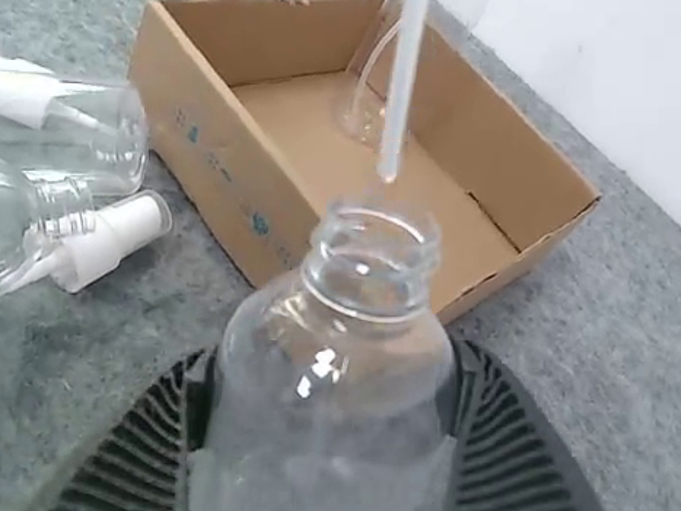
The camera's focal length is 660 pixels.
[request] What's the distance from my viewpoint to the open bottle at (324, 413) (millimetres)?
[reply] It's about 110 millimetres away.
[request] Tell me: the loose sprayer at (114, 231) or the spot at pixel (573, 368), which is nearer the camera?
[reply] Closer: the loose sprayer at (114, 231)
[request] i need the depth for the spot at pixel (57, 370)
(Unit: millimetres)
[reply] Roughly 214 millimetres from the viewpoint.
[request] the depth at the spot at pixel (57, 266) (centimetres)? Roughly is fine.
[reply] Its depth is about 22 centimetres.
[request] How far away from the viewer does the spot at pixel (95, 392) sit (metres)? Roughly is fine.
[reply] It's about 0.21 metres away.
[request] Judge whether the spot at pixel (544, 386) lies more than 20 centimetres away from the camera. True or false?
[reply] true
